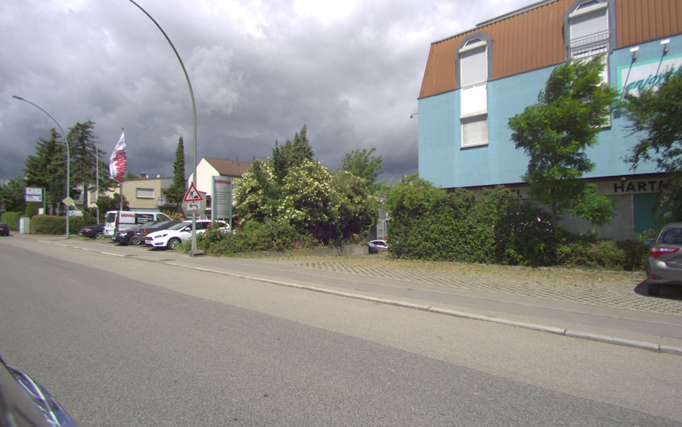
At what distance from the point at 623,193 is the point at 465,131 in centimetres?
708

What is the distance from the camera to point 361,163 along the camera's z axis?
54.3 metres

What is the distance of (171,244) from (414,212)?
1168cm

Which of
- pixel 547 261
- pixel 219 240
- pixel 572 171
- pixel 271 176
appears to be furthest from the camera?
pixel 271 176

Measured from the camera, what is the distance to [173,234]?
18.1m

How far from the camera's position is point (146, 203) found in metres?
48.7

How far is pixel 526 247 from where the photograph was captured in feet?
44.7

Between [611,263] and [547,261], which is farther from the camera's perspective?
[547,261]

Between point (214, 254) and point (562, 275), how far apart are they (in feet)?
39.6

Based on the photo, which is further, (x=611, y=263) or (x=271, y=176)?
(x=271, y=176)

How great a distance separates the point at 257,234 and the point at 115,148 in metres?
17.5

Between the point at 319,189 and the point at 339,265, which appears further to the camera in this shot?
the point at 319,189

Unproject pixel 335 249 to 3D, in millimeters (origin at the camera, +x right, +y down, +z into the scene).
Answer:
(-290, 1926, 20336)

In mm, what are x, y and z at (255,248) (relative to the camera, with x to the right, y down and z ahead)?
(-3761, 1493, 16280)

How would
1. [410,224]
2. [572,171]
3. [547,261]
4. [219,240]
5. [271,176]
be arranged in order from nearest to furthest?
[572,171] → [547,261] → [219,240] → [410,224] → [271,176]

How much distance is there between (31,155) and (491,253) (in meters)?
53.0

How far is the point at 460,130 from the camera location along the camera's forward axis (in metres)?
18.6

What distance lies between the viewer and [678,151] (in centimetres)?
1100

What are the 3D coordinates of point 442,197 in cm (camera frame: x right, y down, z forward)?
(423, -66, 1563)

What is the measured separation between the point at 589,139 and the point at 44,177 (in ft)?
175

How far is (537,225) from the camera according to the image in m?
13.4

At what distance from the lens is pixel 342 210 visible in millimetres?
20505

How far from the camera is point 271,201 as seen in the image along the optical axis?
61.5ft
